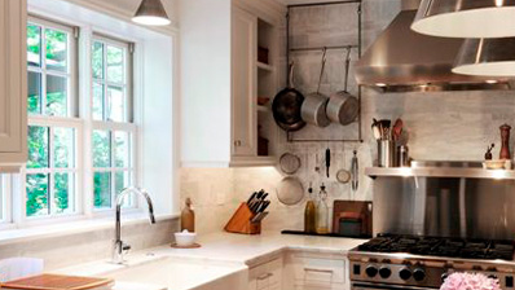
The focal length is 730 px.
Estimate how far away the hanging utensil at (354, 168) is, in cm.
503.1
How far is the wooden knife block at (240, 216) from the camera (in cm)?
514.1
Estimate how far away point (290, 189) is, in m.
5.242
